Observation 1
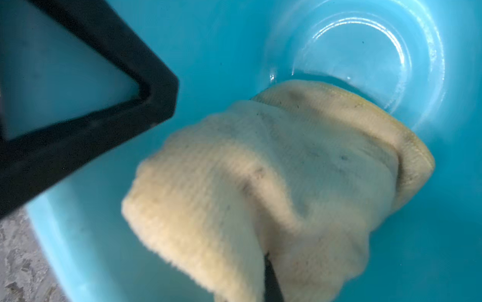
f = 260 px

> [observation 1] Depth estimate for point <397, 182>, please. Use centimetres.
15.9
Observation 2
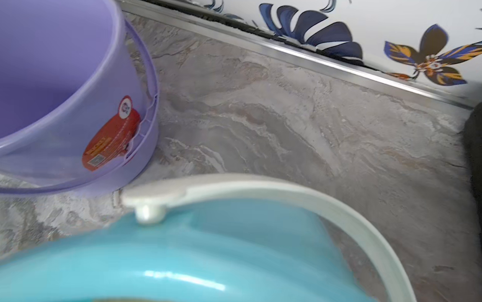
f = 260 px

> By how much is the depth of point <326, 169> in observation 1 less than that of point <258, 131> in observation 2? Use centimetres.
26.1
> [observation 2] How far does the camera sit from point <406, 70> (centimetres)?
41.0
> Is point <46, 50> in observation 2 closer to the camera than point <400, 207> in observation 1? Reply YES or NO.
NO
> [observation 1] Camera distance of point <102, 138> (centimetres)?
7.3
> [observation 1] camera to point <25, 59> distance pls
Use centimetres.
6.2
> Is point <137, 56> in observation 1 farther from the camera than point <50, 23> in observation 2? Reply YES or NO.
NO
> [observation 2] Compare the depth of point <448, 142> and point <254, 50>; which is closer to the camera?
point <448, 142>
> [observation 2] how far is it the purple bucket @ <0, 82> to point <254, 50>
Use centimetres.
34.8
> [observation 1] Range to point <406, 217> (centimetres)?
15.8
